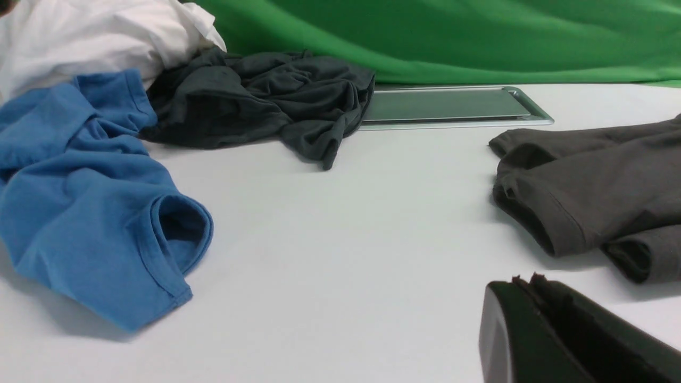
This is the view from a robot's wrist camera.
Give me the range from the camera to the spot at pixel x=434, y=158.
about 19.1 in
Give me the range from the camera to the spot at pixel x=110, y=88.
about 18.2 in
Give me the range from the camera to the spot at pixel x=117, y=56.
about 18.6 in
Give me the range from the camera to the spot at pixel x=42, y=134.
about 15.7 in
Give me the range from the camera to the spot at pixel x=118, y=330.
about 11.7 in
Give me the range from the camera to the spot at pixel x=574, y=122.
about 22.3 in
